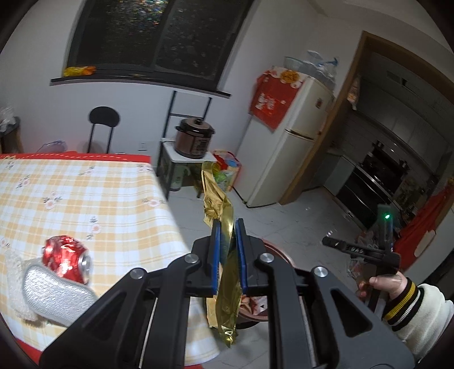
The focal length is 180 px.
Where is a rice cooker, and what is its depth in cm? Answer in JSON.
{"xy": [194, 140], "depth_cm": 120.3}
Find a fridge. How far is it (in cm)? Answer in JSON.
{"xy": [286, 144], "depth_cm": 138.3}
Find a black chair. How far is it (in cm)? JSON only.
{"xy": [104, 116], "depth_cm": 80.0}
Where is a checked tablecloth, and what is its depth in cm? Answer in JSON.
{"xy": [84, 198], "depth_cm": 35.5}
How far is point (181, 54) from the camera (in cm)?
116.6
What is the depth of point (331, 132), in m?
1.573
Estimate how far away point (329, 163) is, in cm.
243.2
